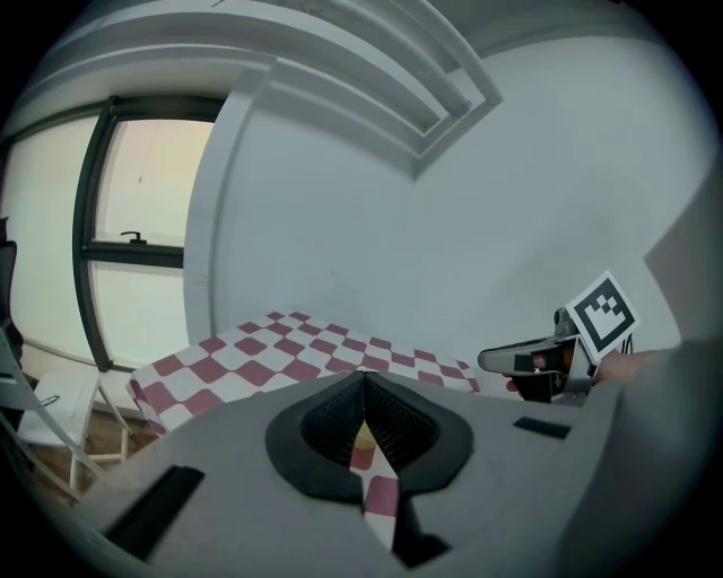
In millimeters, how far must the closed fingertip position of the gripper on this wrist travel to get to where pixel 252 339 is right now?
496

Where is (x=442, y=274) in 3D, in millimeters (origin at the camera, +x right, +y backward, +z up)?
(375, -752, 66)

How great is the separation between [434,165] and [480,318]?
0.84 metres

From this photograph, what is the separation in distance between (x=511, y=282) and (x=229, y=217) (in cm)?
108.3

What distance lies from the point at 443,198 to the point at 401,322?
70.2 centimetres

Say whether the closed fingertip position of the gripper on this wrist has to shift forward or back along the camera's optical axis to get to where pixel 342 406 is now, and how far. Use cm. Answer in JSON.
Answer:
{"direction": "back", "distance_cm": 3.0}

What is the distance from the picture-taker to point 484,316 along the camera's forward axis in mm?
578

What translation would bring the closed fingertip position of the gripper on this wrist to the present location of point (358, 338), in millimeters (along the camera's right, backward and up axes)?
(-20, -522, -134)

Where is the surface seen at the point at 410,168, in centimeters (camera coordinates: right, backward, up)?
(29.0, -87.3, 71.7)

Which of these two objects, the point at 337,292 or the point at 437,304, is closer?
the point at 437,304

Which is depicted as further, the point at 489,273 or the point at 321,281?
the point at 321,281

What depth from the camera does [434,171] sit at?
31.31 inches

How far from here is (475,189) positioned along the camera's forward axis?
613 millimetres

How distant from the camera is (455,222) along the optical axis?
69.9cm

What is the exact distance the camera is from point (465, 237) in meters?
0.66

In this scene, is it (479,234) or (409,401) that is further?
(479,234)

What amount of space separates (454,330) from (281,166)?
100.6 cm

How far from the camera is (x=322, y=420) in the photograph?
2.58 inches

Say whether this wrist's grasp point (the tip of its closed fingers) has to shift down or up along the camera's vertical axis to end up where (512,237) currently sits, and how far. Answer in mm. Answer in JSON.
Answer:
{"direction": "up", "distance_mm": 244}

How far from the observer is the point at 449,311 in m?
0.71

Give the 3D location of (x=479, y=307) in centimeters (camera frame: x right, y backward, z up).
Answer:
(46.6, -59.7, -7.4)

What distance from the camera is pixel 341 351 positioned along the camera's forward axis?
20.52 inches

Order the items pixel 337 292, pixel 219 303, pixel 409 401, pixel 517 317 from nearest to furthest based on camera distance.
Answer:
1. pixel 409 401
2. pixel 517 317
3. pixel 219 303
4. pixel 337 292

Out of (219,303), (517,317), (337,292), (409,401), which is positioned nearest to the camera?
(409,401)

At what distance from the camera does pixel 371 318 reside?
3.414ft

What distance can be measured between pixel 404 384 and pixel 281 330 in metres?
0.56

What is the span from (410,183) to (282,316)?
3.262 feet
